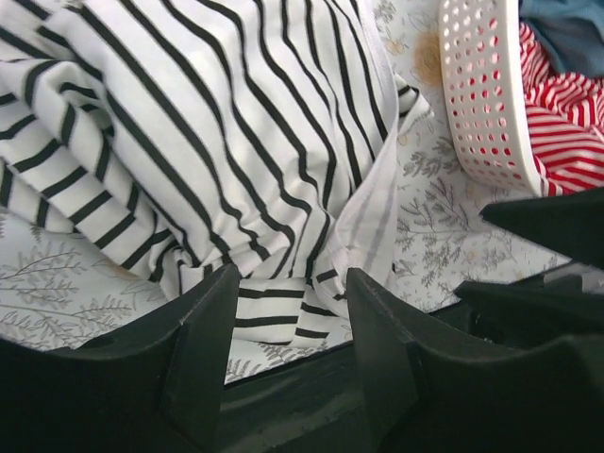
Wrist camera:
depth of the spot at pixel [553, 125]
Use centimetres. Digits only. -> 30.2
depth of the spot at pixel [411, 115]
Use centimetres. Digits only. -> 27.6
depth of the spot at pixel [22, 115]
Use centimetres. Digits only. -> 19.0
